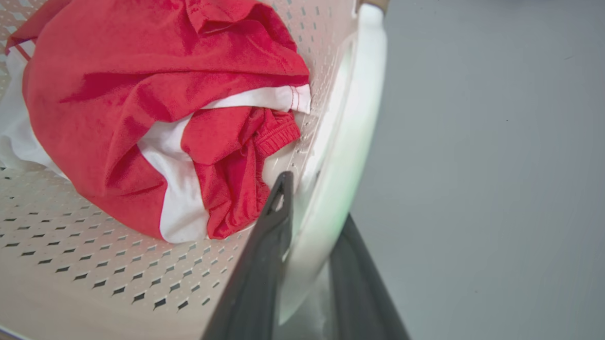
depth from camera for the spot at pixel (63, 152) 16.6 cm
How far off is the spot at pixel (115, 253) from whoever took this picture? 16.5 cm
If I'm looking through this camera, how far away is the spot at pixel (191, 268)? 17.1 cm
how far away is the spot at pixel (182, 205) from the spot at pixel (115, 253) 5.2 cm
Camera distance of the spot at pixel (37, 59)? 15.8 cm
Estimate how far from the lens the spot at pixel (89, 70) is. 15.7 cm
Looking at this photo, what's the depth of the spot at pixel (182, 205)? 17.5 cm
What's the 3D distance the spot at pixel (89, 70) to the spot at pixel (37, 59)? 4.2 cm
